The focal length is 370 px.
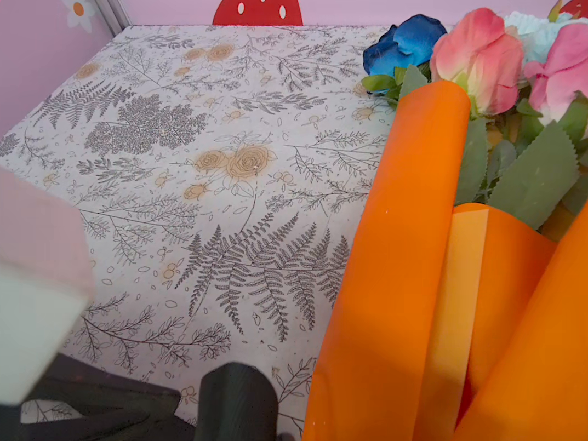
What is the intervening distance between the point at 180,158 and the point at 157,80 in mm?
173

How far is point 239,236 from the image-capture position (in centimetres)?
29.5

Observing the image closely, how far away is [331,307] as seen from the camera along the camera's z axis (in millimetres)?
242

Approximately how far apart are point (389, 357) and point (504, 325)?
0.173ft

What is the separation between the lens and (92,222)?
0.339 metres

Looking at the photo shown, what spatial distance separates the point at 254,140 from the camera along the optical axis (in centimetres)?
36.9

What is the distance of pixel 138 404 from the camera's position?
14.4cm

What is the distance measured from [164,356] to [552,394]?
21.1 centimetres

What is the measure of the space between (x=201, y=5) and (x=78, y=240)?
611 millimetres

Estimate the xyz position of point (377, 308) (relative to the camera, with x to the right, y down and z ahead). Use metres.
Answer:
(0.041, 0.041, 0.184)

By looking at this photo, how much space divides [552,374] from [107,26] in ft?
2.543

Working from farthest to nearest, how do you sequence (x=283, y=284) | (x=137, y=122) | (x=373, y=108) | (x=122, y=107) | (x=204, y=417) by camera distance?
(x=122, y=107), (x=137, y=122), (x=373, y=108), (x=283, y=284), (x=204, y=417)

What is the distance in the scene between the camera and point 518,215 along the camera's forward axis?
0.715 feet

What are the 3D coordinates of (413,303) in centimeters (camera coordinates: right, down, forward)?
(5.6, 3.7, 17.7)

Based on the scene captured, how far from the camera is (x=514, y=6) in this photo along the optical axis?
1.379 feet

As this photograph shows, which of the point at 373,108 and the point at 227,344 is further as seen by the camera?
the point at 373,108

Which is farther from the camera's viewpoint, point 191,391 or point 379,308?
point 191,391

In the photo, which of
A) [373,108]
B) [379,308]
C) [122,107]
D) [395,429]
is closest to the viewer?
[395,429]

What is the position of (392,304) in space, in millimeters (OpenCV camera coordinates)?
(48, 39, 181)

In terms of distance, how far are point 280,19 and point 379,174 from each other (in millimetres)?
386

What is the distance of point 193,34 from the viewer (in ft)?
1.806

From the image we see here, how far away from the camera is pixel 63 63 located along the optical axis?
60.5 centimetres

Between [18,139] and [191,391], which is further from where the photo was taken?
[18,139]
